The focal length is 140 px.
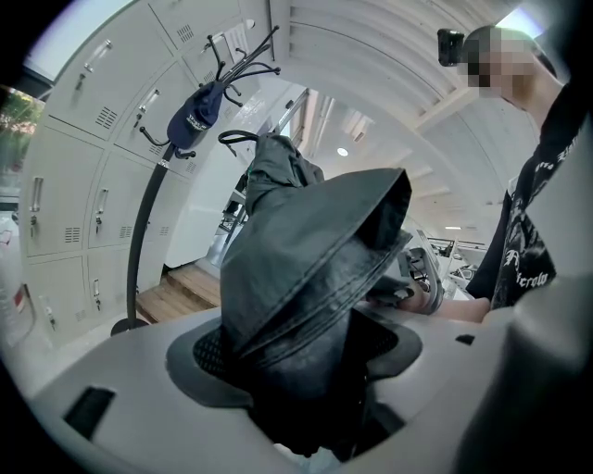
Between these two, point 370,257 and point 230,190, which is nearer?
point 370,257

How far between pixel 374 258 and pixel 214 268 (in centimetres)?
149.8

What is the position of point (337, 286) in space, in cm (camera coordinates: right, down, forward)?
(2.1, 2.5, 6.6)

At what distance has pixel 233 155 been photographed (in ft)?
3.253

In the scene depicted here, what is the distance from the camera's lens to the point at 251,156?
2098 mm

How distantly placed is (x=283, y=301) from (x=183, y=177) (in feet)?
3.283

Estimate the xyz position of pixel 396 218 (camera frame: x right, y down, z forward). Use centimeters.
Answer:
(5.9, -1.1, 7.2)

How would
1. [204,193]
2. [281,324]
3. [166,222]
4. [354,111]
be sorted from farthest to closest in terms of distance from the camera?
1. [354,111]
2. [204,193]
3. [166,222]
4. [281,324]

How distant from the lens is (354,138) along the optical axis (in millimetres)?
4142

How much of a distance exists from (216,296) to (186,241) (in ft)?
1.641

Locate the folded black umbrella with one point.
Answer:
[306, 250]

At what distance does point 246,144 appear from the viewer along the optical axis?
5.492 feet

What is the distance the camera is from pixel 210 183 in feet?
3.037

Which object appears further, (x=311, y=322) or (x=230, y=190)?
(x=230, y=190)

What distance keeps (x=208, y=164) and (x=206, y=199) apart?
277 mm

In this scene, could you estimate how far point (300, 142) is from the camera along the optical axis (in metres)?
5.338

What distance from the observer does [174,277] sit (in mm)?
889

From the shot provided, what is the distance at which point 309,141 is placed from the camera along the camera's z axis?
514.5cm
